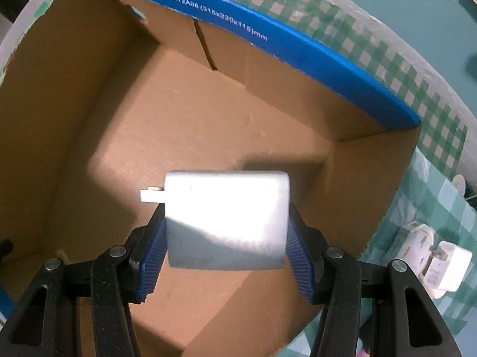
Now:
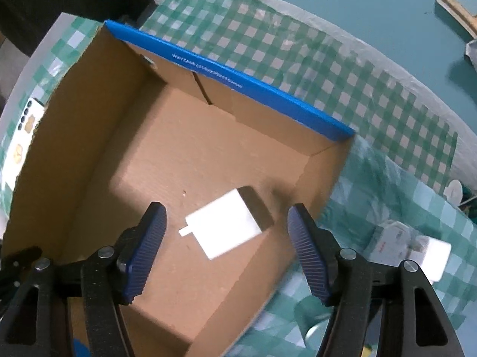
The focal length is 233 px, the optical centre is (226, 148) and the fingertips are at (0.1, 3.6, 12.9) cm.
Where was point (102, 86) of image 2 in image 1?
[78, 45]
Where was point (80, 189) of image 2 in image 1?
[56, 172]
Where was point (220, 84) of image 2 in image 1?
[233, 37]
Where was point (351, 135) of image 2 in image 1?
[416, 123]
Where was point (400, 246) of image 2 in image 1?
[422, 251]
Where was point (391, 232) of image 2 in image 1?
[416, 237]
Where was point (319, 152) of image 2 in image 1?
[354, 139]
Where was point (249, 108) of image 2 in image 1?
[269, 73]
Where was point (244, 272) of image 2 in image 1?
[249, 278]
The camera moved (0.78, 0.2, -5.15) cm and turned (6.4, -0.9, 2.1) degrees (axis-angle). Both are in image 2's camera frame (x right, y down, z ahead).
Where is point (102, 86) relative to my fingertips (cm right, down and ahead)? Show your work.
In image 1: (78, 45)
Lens distortion: too large to triangulate
Depth by eye ≈ 20.6 cm
Right of the camera ≈ -12.6 cm
Down from the camera ≈ -6.3 cm
Offset = (right, down, depth) − fingertips = (-12.6, -6.3, 20.6) − (0.1, 3.6, 12.9) = (-12.7, -9.9, 7.7) cm
Between the fingers? no
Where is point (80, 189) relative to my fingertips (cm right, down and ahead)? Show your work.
In image 1: (56, 172)
Lens distortion: too large to triangulate
Depth by eye ≈ 24.1 cm
Right of the camera ≈ -17.9 cm
Down from the camera ≈ 5.0 cm
Offset = (right, down, depth) − fingertips = (-17.9, 5.0, 24.1) − (0.1, 3.6, 12.9) = (-18.0, 1.4, 11.2) cm
Between the fingers? no
